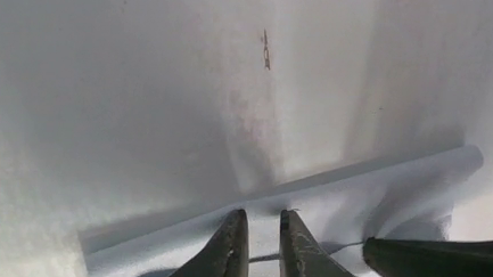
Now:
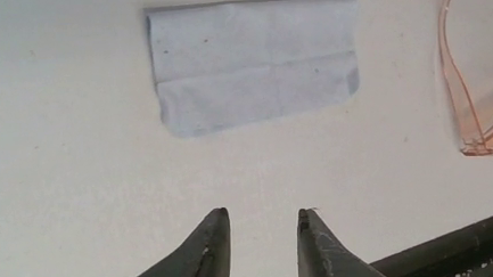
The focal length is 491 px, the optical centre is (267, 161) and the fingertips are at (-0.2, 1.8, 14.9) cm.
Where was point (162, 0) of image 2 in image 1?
[127, 219]
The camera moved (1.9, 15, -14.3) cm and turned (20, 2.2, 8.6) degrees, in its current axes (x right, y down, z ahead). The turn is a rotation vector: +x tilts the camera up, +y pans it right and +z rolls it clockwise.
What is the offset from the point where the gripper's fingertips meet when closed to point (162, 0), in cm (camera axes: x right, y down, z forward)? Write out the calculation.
Match in image 1: (127, 219)
Lens distortion: small
With the camera's turn undone = (127, 219) rotated by (-20, -2.2, -8.6) degrees = (114, 436)
Parallax in y = 436 - 0 = 436 px
Pixels from centre = 436 - 161 = 275 px
Depth = (focal length · move down - pixels from centre · move ahead) / parallax = (491 · 15 - 275 · (-14.3)) / 436 = (7365 - (-3932.5)) / 436 = 11297.5 / 436 = 25.9 cm
Right of the camera = (x - centre x) · depth / focal length = (162 - 267) · 25.9 / 491 = -5.5 cm
Down from the camera = (y - centre y) · depth / focal length = (0 - 161) · 25.9 / 491 = -8.5 cm
From the fingertips = (right, down, depth) - fingertips = (-5.5, -8.5, 25.9) - (-0.2, 1.8, 14.9) = (-5.3, -10.3, 11.0) cm
Would the fingertips close on that exact spot? no
